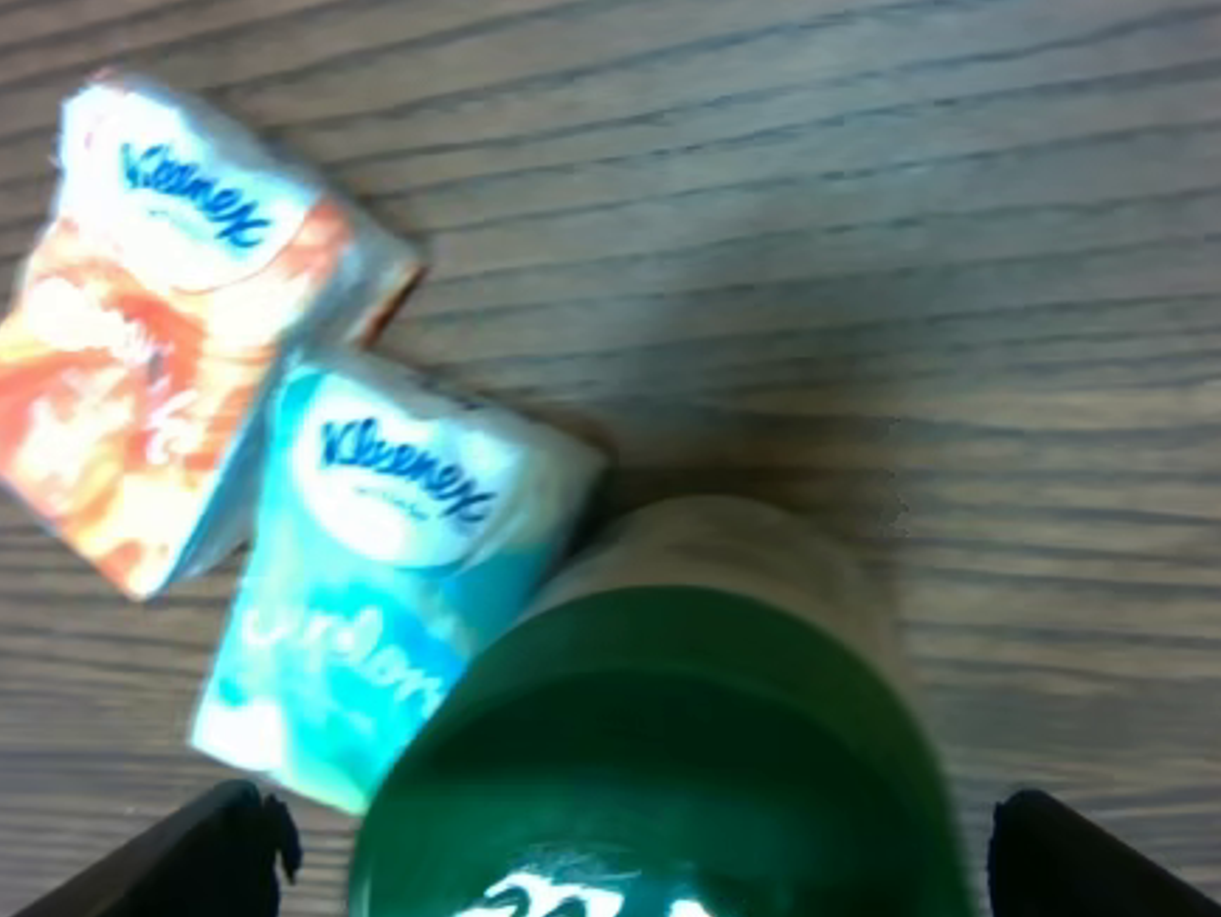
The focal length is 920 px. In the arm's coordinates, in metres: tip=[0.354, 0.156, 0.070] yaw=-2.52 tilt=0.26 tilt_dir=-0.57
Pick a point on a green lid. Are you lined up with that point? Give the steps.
Green lid: pixel (654, 839)
Where the gripper would land: (654, 834)
Gap right in the image: about 0.001 m
Gap up in the image: about 0.005 m
Image right, in the arm's axes = (cos(yaw), sin(yaw)) = (cos(-2.52), sin(-2.52)) = (-0.813, -0.582)
Image up, in the arm's axes = (-sin(yaw), cos(yaw)) = (0.582, -0.813)
Move = gap right * image right + gap up * image up = 0.001 * (-0.813, -0.582) + 0.005 * (0.582, -0.813) = (0.002, -0.005) m
Goal = tip + move = (0.354, 0.156) + (0.002, -0.005) = (0.356, 0.151) m
Distance to move = sqrt(0.002^2 + (-0.005)^2) = 0.005 m
Lined up (within 0.02 m)? 0.005 < 0.02, so yes
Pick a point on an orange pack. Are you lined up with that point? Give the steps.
Orange pack: pixel (209, 265)
Where the gripper would land: (654, 834)
Gap right in the image: about -0.075 m
Gap up in the image: about 0.061 m
Image right, in the arm's axes = (cos(yaw), sin(yaw)) = (cos(-2.52), sin(-2.52)) = (-0.813, -0.582)
Image up, in the arm's axes = (-sin(yaw), cos(yaw)) = (0.582, -0.813)
Move = gap right * image right + gap up * image up = -0.075 * (-0.813, -0.582) + 0.061 * (0.582, -0.813) = (0.096, -0.006) m
Goal = tip + move = (0.354, 0.156) + (0.096, -0.006) = (0.450, 0.150) m
Distance to move = sqrt(0.096^2 + (-0.006)^2) = 0.096 m
Lined up (within 0.02 m)? 0.096 >= 0.02, so no
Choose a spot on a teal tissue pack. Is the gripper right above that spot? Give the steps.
Teal tissue pack: pixel (423, 499)
Where the gripper would land: (654, 834)
Gap right in the image: about -0.041 m
Gap up in the image: about 0.025 m
Image right, in the arm's axes = (cos(yaw), sin(yaw)) = (cos(-2.52), sin(-2.52)) = (-0.813, -0.582)
Image up, in the arm's axes = (-sin(yaw), cos(yaw)) = (0.582, -0.813)
Move = gap right * image right + gap up * image up = -0.041 * (-0.813, -0.582) + 0.025 * (0.582, -0.813) = (0.048, 0.004) m
Goal = tip + move = (0.354, 0.156) + (0.048, 0.004) = (0.402, 0.160) m
Distance to move = sqrt(0.048^2 + 0.004^2) = 0.048 m
Lined up (within 0.02 m)? 0.048 >= 0.02, so no
